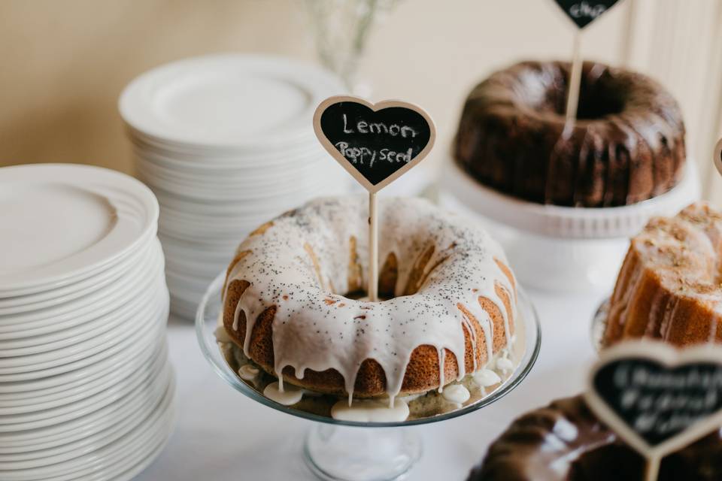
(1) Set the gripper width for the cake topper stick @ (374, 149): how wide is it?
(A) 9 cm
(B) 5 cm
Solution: A
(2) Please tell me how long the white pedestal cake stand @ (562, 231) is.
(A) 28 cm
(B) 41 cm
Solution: A
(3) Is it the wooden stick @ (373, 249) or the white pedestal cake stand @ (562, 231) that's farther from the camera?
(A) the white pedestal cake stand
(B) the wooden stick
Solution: A
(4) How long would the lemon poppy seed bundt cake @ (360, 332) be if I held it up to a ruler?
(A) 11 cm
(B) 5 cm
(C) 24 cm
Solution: C
